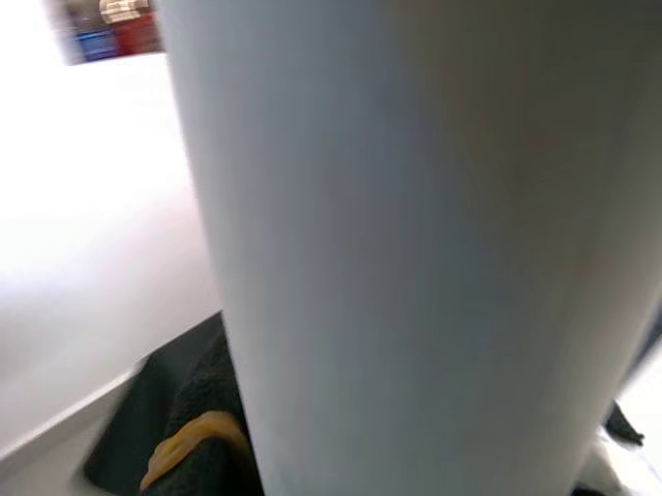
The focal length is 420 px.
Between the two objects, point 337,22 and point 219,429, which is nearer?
point 337,22

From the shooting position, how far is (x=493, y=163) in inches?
1.83

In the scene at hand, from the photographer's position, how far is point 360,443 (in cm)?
6.5

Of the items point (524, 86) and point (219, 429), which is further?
point (219, 429)

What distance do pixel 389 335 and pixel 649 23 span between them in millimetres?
44

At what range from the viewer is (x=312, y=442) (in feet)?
0.22

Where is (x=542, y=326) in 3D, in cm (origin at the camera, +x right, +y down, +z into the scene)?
(2.8, 1.1, 5.5)

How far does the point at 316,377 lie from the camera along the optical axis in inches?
2.38

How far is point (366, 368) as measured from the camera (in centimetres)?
5.9

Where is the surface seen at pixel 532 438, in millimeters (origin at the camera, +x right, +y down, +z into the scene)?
(32, 31, 65)

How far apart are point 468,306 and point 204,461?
4.4cm

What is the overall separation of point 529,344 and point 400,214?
0.03 metres

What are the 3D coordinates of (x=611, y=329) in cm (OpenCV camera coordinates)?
(3.9, 1.2, 5.8)

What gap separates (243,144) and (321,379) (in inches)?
1.36

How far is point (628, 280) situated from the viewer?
0.05 m

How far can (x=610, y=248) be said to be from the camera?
5.0 cm

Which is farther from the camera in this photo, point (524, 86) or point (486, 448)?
point (486, 448)

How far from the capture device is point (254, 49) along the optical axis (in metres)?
0.04

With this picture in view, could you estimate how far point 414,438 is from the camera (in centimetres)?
6.4

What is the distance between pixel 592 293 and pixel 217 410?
56 millimetres
